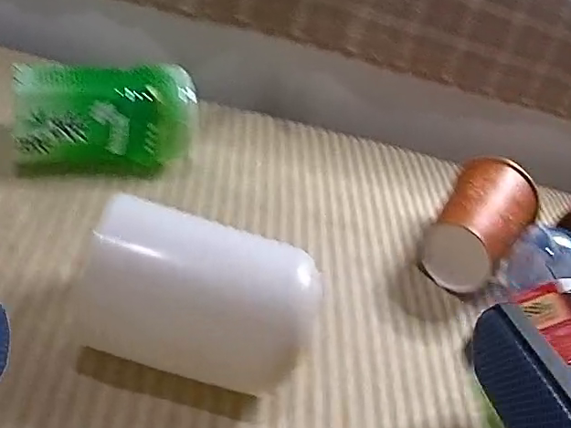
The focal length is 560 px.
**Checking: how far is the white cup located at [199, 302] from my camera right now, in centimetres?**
21.6 cm.

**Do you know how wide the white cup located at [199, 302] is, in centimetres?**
6.9 cm.

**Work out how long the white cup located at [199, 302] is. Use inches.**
3.9 in.

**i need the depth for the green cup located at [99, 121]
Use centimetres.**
33.6 cm.

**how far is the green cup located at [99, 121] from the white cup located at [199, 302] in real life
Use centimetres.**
15.8 cm.

